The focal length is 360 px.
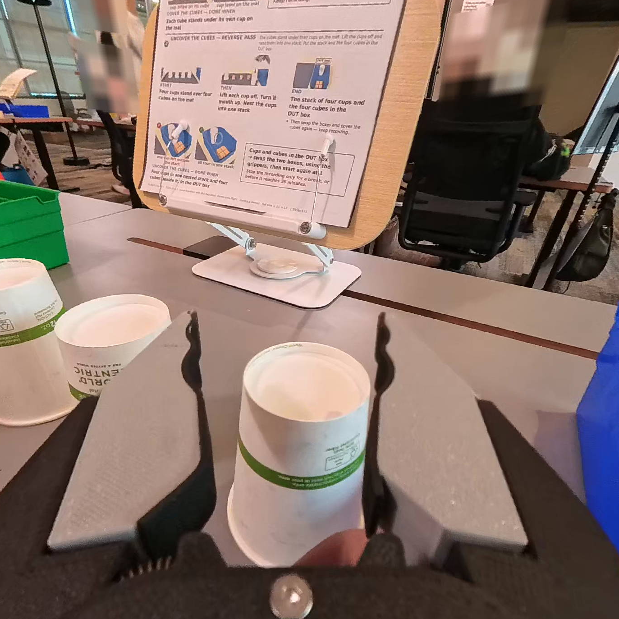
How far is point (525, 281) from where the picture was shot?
2.62 meters

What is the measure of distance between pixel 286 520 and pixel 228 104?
16.72 inches

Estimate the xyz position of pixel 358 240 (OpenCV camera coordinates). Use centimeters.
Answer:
(4.9, -6.8, 38.7)

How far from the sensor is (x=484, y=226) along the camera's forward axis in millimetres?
1828

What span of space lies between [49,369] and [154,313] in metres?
0.12

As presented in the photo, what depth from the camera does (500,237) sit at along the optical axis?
178.8 centimetres

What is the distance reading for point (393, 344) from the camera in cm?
11.3

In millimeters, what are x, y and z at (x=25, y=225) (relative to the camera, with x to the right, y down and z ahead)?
(-376, -108, 471)

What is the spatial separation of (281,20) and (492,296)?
421mm

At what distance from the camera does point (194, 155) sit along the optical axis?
0.45 m

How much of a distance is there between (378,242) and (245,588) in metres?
2.63

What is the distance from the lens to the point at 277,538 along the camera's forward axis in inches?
7.12

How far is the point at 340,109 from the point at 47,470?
0.40m

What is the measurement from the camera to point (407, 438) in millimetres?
78

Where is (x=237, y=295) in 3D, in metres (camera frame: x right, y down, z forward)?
(-0.099, -0.017, 0.489)

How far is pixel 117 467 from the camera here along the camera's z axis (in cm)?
6.7

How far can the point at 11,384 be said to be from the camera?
25.4 cm

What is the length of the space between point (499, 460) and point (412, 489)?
2.1cm
